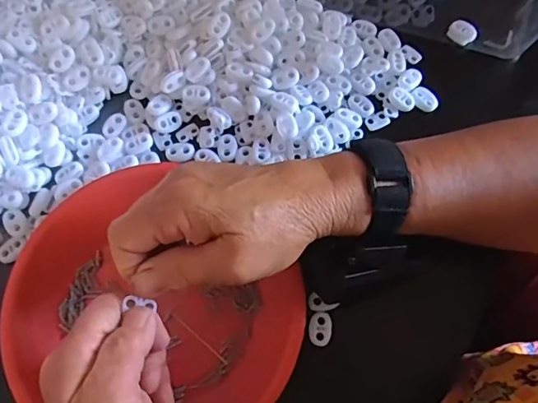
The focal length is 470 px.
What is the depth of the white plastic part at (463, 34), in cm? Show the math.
Edge pixels: (450, 24), (473, 40)
Real size: about 2.4 cm
Size in the image = sqrt((473 - 450)^2 + (40 - 24)^2) = 28 px
Depth = focal length * real size / size in the image = 470 * 2.4 / 28 = 40.3 cm
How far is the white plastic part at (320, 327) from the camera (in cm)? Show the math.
Edge pixels: (320, 312), (320, 347)
Real size: about 2.4 cm
Size in the image = 347 - 312 = 35 px
Depth = focal length * real size / size in the image = 470 * 2.4 / 35 = 32.2 cm
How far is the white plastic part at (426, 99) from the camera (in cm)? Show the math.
Edge pixels: (414, 89), (434, 110)
Real size: about 2.4 cm
Size in the image = sqrt((434 - 414)^2 + (110 - 89)^2) = 29 px
Depth = focal length * real size / size in the image = 470 * 2.4 / 29 = 38.9 cm
